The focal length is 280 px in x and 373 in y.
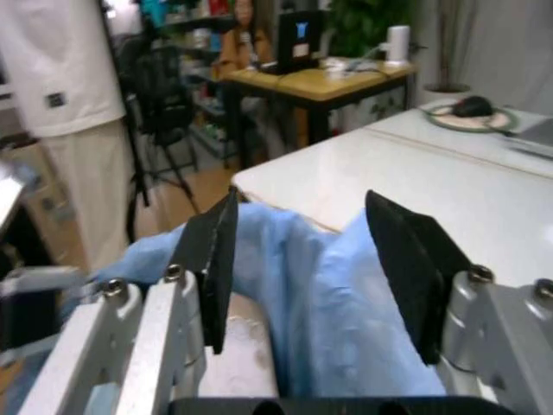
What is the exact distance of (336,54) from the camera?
103.62 inches

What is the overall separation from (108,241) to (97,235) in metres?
0.040

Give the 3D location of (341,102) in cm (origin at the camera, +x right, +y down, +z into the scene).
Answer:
(32.5, -38.5, 133.8)

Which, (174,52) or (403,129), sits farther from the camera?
(174,52)

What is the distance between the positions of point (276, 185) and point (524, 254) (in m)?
0.403

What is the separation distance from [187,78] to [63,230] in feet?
5.844

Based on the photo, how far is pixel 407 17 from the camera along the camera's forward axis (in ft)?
8.100

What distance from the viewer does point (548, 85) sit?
6.204ft

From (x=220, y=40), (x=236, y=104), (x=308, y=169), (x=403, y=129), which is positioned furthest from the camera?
(x=220, y=40)

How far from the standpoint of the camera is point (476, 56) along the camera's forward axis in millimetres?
2206

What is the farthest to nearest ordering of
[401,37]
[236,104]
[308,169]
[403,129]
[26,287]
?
[236,104], [401,37], [403,129], [308,169], [26,287]

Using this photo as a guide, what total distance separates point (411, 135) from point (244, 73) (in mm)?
1390

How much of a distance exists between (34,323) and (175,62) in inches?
136.38

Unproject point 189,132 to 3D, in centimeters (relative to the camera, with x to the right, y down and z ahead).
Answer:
(-94.3, -64.6, 312.9)

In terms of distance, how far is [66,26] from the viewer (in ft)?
2.577

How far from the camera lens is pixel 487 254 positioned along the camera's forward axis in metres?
0.374

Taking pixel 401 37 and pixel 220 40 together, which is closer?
pixel 401 37

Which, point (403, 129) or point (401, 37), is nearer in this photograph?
point (403, 129)

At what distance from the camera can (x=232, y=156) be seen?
2647mm

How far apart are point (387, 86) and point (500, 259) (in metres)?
1.296

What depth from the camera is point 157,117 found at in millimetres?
2781

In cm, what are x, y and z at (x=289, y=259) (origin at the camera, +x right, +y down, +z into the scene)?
(1.3, 3.1, 22.9)

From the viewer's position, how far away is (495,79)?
6.990ft
